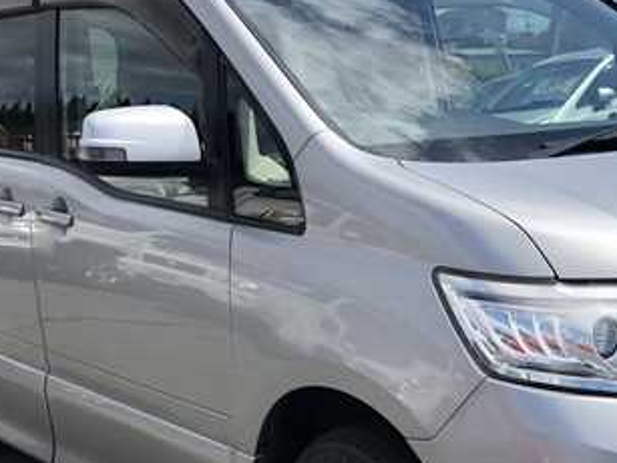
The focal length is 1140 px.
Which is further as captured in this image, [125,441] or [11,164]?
[11,164]

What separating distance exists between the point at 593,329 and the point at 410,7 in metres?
1.47

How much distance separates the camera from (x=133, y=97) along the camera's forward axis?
3532 mm

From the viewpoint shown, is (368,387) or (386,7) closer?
(368,387)

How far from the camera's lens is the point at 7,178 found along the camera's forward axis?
13.6ft

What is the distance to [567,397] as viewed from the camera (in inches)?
84.6

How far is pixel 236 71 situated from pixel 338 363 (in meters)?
0.87

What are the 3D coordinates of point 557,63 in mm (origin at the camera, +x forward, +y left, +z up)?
(3440, -751, 507)

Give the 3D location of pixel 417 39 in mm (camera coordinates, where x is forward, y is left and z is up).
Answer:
(3246, -306, 536)

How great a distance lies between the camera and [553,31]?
11.8ft

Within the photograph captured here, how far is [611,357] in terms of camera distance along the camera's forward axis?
2.17 m

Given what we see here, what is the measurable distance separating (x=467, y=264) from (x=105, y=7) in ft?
5.91

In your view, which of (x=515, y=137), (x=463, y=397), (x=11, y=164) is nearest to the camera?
(x=463, y=397)

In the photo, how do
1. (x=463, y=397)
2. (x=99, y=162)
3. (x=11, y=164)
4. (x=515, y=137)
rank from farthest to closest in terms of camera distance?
1. (x=11, y=164)
2. (x=99, y=162)
3. (x=515, y=137)
4. (x=463, y=397)

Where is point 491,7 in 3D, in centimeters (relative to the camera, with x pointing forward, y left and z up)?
(354, -56, 69)

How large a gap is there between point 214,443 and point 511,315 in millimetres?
1155

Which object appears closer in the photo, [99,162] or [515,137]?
[515,137]

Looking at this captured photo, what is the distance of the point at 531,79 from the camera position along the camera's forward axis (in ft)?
10.6

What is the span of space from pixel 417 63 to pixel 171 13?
28.2 inches

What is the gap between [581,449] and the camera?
2099 mm

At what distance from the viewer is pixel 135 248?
3.37 m

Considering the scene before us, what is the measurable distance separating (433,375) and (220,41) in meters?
1.20

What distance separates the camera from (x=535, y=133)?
9.50ft
